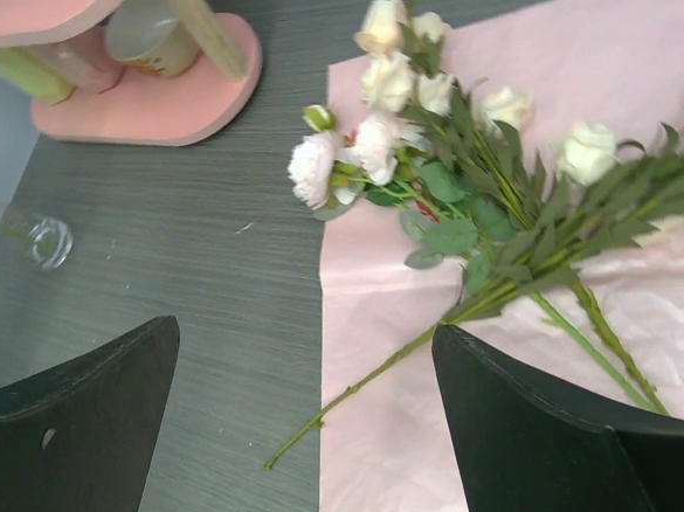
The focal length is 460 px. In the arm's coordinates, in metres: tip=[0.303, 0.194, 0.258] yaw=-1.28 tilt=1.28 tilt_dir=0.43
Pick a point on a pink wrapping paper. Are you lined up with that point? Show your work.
Pink wrapping paper: pixel (599, 61)
Spot straight below the gripper: (434, 406)
Gap right in the image ≈ 0.162 m
Gap up in the image ≈ 0.274 m
Image right, in the arm's axes = (cos(yaw), sin(yaw)) = (cos(-1.28), sin(-1.28)) = (0.287, -0.958)
Image up, in the arm's axes = (-sin(yaw), cos(yaw)) = (0.958, 0.287)
Move = gap right · image right + gap up · image up = 0.162 · (0.287, -0.958) + 0.274 · (0.958, 0.287) = (0.309, -0.077) m
Target = tip + move = (0.303, 0.194) + (0.309, -0.077) = (0.612, 0.117) m
Distance to move = √(0.309² + (-0.077)²) = 0.318 m
Lined up (within 0.02 m)? 0.318 ≥ 0.02, so no
